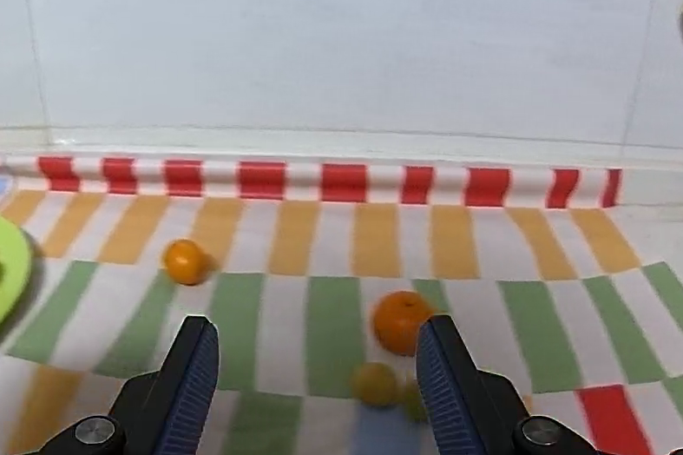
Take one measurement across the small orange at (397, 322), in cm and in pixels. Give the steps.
Physical span: about 4.0 cm
Endpoints: (385, 349), (412, 291)
Span in the image = sqrt((412 - 385)^2 + (349 - 291)^2) = 64 px
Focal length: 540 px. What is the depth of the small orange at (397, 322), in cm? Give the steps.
Distance = focal length * physical span / span in the image = 540 * 4.0 / 64 = 33.8 cm
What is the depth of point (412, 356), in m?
0.328
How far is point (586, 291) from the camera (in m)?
0.376
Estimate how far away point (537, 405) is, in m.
0.285
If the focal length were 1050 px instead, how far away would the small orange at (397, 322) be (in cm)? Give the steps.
Distance = focal length * physical span / span in the image = 1050 * 4.0 / 64 = 65.6 cm
